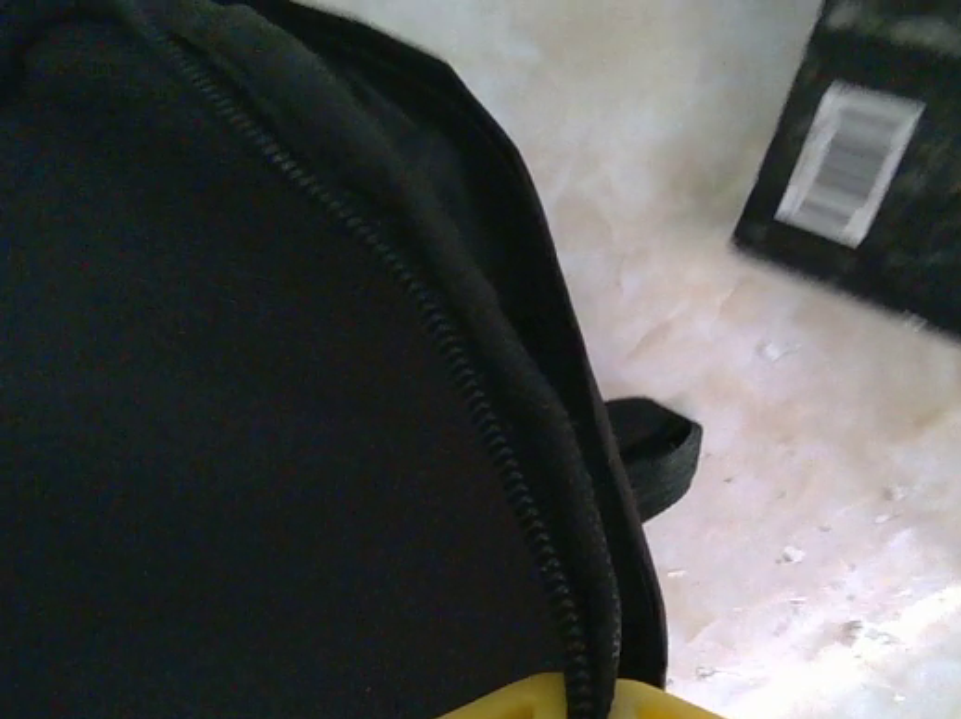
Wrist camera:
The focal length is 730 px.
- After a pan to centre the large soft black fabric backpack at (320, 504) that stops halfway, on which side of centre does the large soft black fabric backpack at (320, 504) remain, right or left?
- left
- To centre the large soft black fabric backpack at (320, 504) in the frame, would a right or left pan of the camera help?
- left
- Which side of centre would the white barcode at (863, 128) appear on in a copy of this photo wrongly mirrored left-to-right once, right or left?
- left
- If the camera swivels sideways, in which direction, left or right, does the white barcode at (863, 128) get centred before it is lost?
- right
